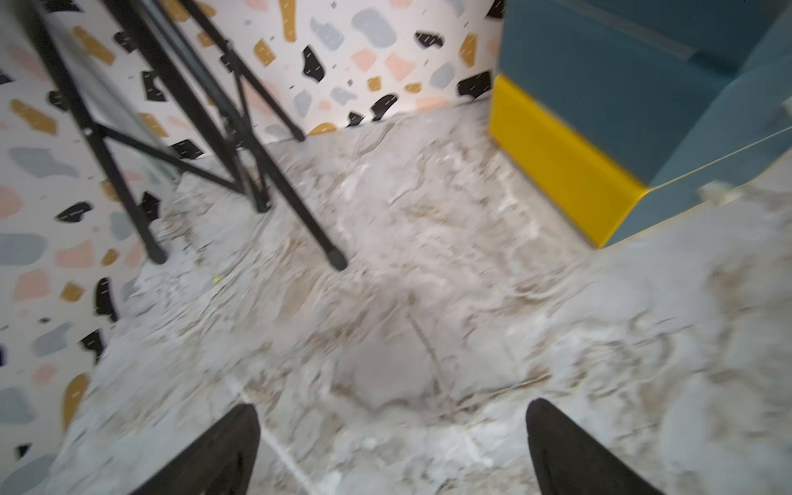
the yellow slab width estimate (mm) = 65
